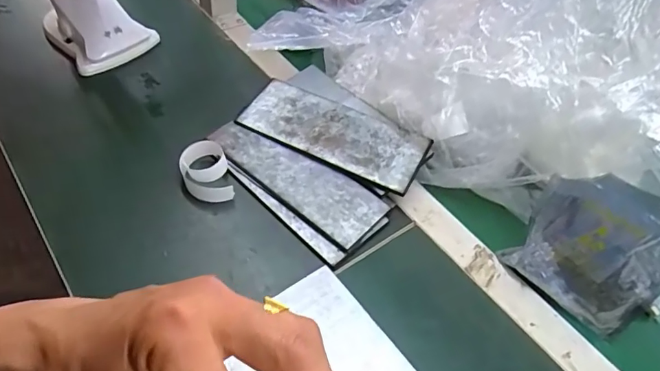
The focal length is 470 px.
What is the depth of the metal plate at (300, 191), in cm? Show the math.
Edge pixels: (225, 124), (369, 230)
Real size ≈ 18.4 cm
Apparent size = √((369 - 225)² + (230 - 124)²) = 179 px
Depth = focal length · real size / apparent size = 470 · 18.4 / 179 = 48.3 cm
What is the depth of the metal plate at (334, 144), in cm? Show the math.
Edge pixels: (255, 97), (419, 169)
Real size ≈ 19.4 cm
Apparent size = √((419 - 255)² + (169 - 97)²) = 179 px
Depth = focal length · real size / apparent size = 470 · 19.4 / 179 = 50.9 cm
